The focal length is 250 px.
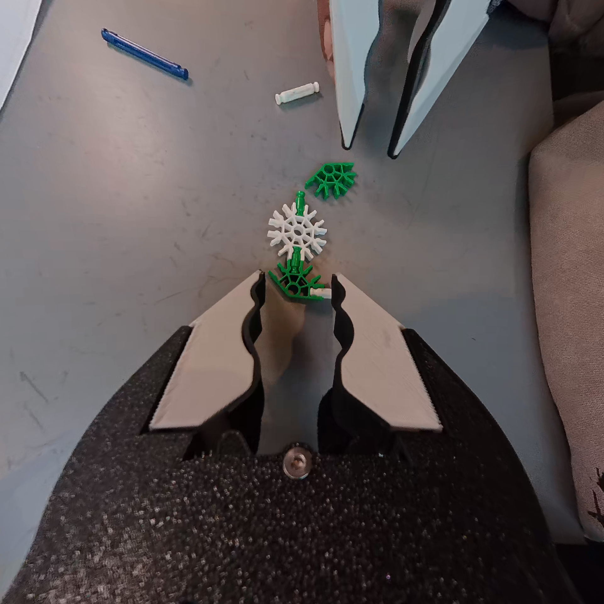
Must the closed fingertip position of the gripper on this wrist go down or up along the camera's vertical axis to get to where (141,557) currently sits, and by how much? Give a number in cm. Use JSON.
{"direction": "down", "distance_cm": 5.5}

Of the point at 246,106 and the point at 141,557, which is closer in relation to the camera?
the point at 141,557

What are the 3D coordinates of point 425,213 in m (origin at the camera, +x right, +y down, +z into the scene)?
(0.090, -0.065, 0.185)

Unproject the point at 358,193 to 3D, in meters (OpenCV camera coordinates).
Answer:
(0.040, -0.077, 0.180)

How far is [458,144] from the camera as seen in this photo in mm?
199

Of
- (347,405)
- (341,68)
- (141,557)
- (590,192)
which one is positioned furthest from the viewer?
(590,192)

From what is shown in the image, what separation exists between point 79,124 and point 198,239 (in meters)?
0.102

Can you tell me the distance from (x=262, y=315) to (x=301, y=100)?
0.520ft

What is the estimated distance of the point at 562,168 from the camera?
180mm

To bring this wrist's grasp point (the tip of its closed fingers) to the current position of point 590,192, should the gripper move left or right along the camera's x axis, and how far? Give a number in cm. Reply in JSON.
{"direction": "right", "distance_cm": 18.5}

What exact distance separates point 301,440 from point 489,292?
0.166 metres

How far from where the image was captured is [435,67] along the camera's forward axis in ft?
0.415

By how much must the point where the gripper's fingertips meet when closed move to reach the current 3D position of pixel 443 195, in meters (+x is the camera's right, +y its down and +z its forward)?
(0.106, -0.066, 0.038)

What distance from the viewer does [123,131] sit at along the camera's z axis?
0.160 m

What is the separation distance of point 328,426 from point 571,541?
17.8cm

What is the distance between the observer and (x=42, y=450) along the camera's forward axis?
0.128m

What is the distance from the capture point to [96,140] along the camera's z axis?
6.15 inches

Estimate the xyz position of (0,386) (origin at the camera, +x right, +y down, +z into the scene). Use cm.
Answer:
(-15.4, 4.3, 13.0)

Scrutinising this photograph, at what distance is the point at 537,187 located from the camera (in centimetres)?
19.3

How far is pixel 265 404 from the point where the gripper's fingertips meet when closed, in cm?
7.8

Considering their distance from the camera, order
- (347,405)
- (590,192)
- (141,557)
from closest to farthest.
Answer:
1. (141,557)
2. (347,405)
3. (590,192)

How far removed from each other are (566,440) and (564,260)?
12.4 centimetres

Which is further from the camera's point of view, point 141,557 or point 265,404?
point 265,404

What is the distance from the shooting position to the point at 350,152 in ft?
0.602

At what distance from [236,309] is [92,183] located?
0.436 feet

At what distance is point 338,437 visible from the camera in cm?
15.2

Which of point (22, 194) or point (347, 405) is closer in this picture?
point (347, 405)
